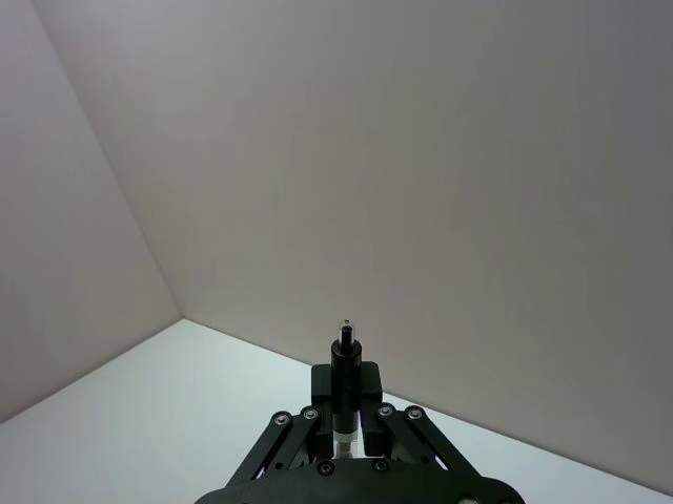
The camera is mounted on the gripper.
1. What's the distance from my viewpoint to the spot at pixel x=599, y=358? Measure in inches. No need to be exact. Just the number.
12
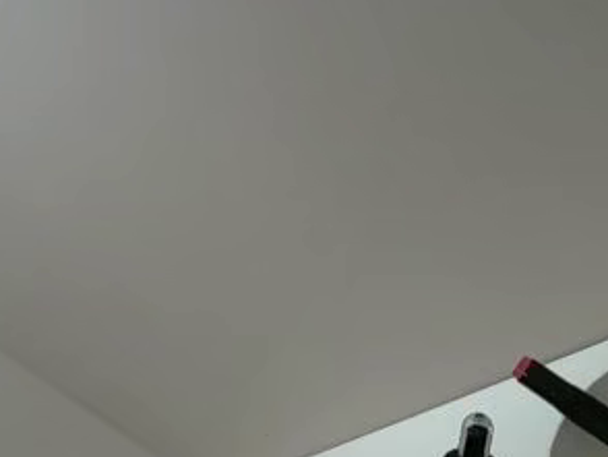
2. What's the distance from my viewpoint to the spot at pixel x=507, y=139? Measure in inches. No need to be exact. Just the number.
22
